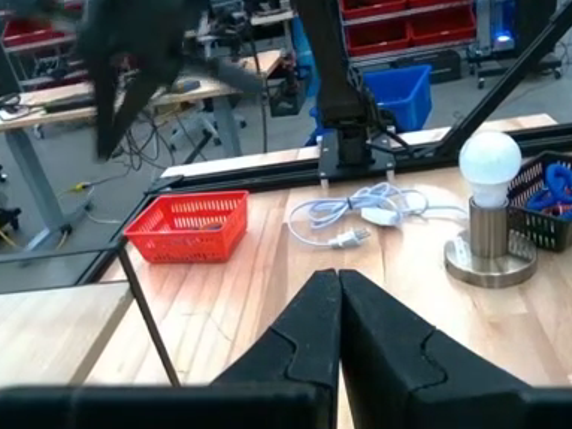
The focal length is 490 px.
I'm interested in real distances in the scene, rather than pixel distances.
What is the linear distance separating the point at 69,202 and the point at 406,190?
3075mm

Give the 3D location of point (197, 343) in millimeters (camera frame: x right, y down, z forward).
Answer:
(-94, 138, 521)

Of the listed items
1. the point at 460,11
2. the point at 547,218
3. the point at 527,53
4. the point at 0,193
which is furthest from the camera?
the point at 460,11

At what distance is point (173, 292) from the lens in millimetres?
619

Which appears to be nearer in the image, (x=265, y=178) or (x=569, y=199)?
(x=569, y=199)

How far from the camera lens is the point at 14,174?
3.58 m

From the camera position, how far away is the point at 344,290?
93 millimetres

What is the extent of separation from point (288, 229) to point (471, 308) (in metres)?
0.29

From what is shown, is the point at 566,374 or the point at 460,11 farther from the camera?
the point at 460,11

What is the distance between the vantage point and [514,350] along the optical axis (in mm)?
425

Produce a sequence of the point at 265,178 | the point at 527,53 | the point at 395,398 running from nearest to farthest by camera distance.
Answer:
the point at 395,398 < the point at 527,53 < the point at 265,178

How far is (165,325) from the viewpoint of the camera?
22.15 inches

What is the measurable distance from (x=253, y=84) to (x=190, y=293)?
33.9 centimetres

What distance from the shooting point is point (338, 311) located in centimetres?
8.4

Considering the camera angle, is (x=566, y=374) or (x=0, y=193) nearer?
(x=566, y=374)

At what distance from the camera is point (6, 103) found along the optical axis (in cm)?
250.8

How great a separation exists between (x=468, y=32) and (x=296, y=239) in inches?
164.27

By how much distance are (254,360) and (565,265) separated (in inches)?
21.27

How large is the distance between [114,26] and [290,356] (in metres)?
0.30

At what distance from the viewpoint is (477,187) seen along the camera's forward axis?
0.49m

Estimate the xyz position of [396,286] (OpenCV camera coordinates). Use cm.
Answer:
(12.3, 8.0, 53.7)

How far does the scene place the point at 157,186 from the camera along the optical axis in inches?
35.87

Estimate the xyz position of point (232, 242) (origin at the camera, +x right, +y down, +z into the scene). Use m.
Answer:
(-0.074, 0.039, 0.668)
